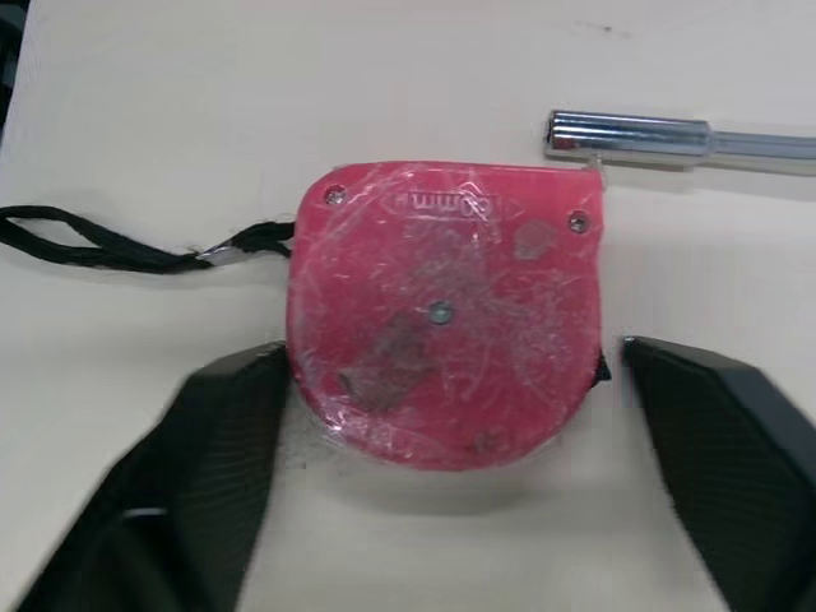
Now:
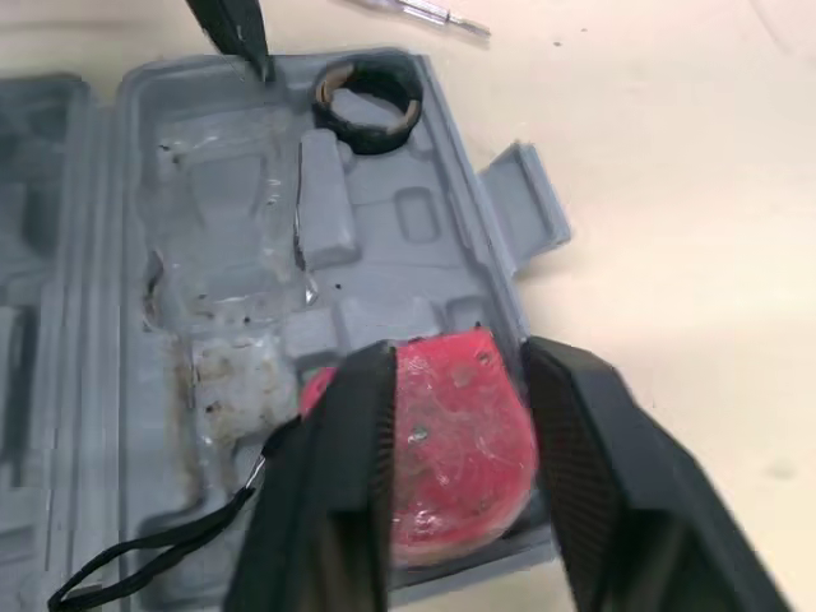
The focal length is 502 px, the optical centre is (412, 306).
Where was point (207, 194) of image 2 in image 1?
out of view
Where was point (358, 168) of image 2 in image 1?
out of view
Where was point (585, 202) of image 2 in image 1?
out of view
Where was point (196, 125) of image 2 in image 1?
out of view
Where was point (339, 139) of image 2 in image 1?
out of view
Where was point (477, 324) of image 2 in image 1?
moved
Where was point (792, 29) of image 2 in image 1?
out of view
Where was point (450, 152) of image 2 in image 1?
out of view
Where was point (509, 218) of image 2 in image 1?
out of view
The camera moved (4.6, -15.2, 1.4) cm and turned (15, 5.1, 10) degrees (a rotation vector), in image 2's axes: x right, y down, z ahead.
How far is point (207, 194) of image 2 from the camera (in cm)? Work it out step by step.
Match in image 1: out of view, so can't triangulate
Estimated depth ≈ 18.8 cm
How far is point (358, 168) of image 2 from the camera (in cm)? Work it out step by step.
Match in image 1: out of view, so can't triangulate
Estimated depth ≈ 19.7 cm
